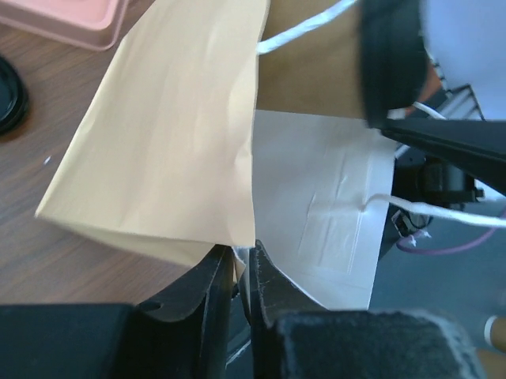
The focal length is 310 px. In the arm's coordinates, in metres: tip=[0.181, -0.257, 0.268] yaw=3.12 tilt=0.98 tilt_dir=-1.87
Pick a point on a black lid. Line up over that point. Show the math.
Black lid: at (13, 91)
Going straight down, the gripper lands at: (167, 227)
Gap right in the image: about -0.157 m
Gap up in the image: about 0.135 m
Image right, in the arm's axes = (cos(yaw), sin(yaw)) = (cos(3.12), sin(3.12)) = (-1.000, 0.022)
Image up, in the arm's axes = (-sin(yaw), cos(yaw)) = (-0.022, -1.000)
Move = gap right * image right + gap up * image up = -0.157 * (-1.000, 0.022) + 0.135 * (-0.022, -1.000) = (0.154, -0.138) m
Goal = tip + move = (0.181, -0.257) + (0.154, -0.138) = (0.335, -0.395) m
Distance to move = sqrt(0.154^2 + (-0.138)^2) = 0.207 m
Lined up before moving (within 0.02 m)? 0.207 >= 0.02, so no
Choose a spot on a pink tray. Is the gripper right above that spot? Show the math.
Pink tray: at (88, 24)
Going straight down, the gripper lands at: (167, 227)
Gap right in the image: about -0.094 m
Gap up in the image: about 0.214 m
Image right, in the arm's axes = (cos(yaw), sin(yaw)) = (cos(3.12), sin(3.12)) = (-1.000, 0.022)
Image up, in the arm's axes = (-sin(yaw), cos(yaw)) = (-0.022, -1.000)
Move = gap right * image right + gap up * image up = -0.094 * (-1.000, 0.022) + 0.214 * (-0.022, -1.000) = (0.089, -0.216) m
Goal = tip + move = (0.181, -0.257) + (0.089, -0.216) = (0.270, -0.473) m
Distance to move = sqrt(0.089^2 + (-0.216)^2) = 0.234 m
Lined up (within 0.02 m)? 0.234 >= 0.02, so no
